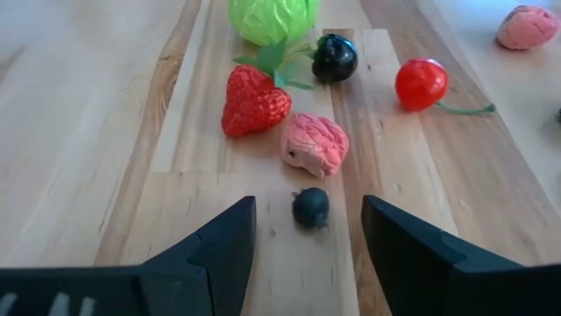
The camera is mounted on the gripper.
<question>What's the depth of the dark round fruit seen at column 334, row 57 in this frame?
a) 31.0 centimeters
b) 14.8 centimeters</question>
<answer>b) 14.8 centimeters</answer>
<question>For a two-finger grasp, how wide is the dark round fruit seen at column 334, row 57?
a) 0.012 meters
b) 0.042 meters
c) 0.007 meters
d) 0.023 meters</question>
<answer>d) 0.023 meters</answer>
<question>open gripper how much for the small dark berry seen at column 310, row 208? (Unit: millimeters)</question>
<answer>14 millimeters.</answer>
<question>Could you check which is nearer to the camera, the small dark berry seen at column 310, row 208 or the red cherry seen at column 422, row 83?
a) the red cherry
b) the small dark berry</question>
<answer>b) the small dark berry</answer>
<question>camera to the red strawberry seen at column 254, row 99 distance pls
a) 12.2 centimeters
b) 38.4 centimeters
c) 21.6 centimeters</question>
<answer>a) 12.2 centimeters</answer>
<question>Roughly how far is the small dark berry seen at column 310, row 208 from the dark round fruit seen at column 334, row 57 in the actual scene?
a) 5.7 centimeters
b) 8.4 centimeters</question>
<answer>b) 8.4 centimeters</answer>
